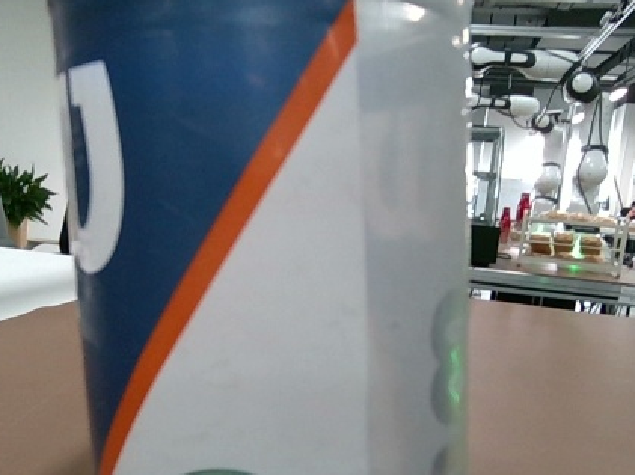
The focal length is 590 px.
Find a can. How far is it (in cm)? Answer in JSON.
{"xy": [263, 83], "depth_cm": 7.7}
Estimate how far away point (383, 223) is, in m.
0.08
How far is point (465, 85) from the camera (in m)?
0.09
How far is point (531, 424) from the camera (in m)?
0.52
